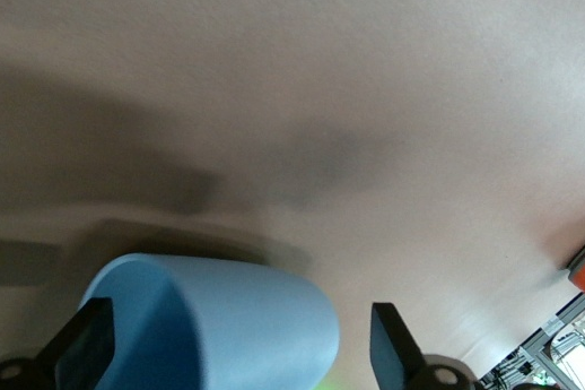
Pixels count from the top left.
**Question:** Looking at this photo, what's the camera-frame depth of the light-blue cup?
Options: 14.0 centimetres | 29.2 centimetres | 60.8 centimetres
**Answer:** 14.0 centimetres

